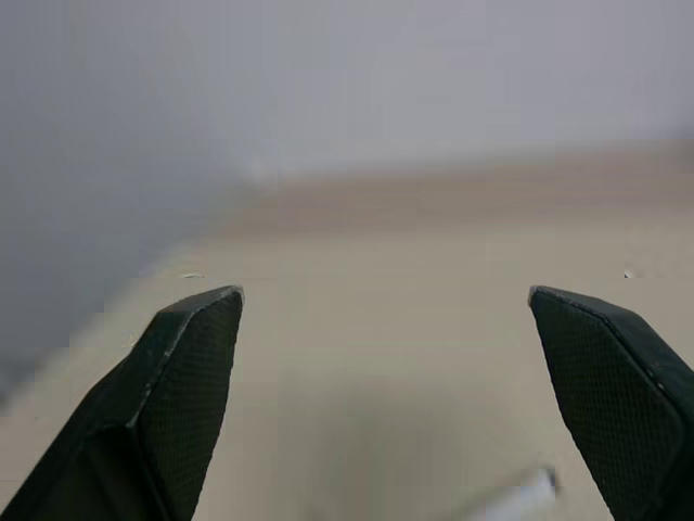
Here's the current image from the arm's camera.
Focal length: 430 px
A string stretched from the point at column 650, row 404 to the point at column 169, row 479 would measure 71 mm.
The point at column 202, row 310 appears at a camera distance of 77 mm.
Measured from the camera, the point at column 673, row 460 is 58 mm away.
The depth of the point at column 169, row 479 is 63 mm.
Between the point at column 673, row 460 and the point at column 202, row 310, the distance is 76 mm.
Taking depth into account, the point at column 194, row 466 and the point at column 197, row 319 are 24 mm apart.
